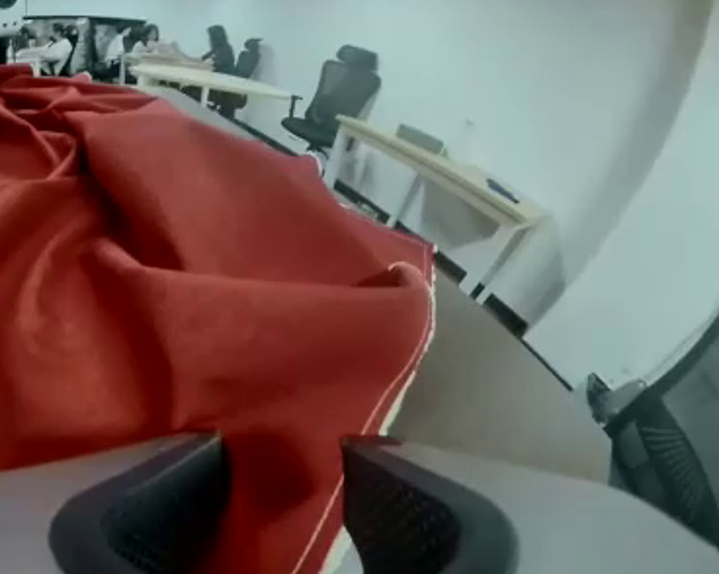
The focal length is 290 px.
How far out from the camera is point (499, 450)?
17.7 centimetres

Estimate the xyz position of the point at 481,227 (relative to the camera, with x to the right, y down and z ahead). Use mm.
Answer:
(848, -402, 2037)

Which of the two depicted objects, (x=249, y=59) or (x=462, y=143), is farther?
(x=249, y=59)

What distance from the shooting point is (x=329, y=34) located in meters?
2.29

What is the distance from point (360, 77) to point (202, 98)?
5.776 ft

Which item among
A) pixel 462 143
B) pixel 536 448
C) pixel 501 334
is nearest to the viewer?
pixel 536 448

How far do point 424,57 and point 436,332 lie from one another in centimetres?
244.4

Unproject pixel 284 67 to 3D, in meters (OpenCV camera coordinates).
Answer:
(-0.695, -2.424, 2.729)

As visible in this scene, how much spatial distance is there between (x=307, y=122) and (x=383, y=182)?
2.665 ft

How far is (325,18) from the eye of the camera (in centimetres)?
225.4

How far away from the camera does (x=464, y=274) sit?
86.31 inches

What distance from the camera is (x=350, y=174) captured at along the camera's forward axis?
8.613ft

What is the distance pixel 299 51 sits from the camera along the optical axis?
254.8 centimetres

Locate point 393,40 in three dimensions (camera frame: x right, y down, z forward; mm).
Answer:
(375, -1933, 1993)

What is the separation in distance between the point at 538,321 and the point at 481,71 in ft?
5.30

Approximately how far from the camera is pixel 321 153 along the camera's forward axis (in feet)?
7.96

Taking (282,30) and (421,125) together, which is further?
(282,30)

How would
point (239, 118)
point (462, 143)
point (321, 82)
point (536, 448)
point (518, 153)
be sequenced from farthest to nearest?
point (239, 118), point (321, 82), point (518, 153), point (462, 143), point (536, 448)

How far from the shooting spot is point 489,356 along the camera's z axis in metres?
0.25

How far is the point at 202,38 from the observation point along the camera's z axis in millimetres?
3436

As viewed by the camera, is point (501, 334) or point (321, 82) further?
point (321, 82)

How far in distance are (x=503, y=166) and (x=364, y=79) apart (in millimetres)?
1297

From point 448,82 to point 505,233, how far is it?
1.49 meters
